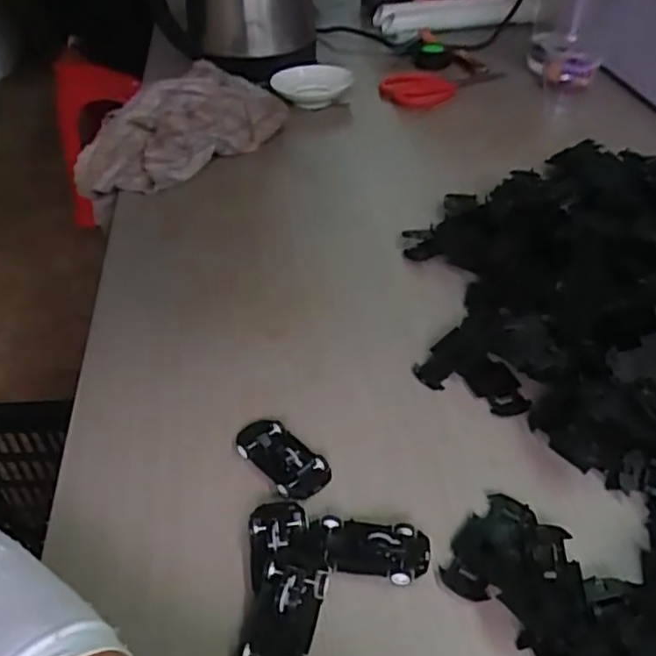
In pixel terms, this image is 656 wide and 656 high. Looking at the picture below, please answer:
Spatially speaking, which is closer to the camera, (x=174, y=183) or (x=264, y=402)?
(x=264, y=402)

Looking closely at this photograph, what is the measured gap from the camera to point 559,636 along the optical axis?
288mm

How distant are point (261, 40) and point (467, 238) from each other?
1.209 feet

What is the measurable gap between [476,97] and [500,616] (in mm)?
613

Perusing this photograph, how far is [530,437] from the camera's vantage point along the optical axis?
397 millimetres

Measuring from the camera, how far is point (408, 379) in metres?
0.436

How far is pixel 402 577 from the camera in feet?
1.049

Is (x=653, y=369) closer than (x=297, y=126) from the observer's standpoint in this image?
Yes

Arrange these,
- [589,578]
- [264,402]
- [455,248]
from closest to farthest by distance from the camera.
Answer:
[589,578] → [264,402] → [455,248]

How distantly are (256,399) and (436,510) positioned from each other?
0.133 meters

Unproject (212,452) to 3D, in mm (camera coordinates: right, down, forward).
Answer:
(-69, 74, 392)

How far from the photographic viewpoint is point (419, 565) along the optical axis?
1.069ft

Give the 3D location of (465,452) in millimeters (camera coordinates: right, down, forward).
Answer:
(79, 73, 387)

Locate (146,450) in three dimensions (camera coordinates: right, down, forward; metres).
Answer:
(-0.109, 0.073, 0.390)

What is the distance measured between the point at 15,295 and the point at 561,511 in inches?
60.63

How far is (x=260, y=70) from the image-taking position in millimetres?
754

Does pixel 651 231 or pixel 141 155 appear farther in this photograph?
pixel 141 155

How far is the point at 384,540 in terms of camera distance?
0.327 m

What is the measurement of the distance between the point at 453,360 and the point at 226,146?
35.9 centimetres

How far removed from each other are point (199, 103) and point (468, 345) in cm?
40.6

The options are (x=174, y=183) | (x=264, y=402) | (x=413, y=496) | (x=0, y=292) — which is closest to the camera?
(x=413, y=496)

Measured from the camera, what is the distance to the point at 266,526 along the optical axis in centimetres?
33.9

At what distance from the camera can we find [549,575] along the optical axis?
0.313 metres
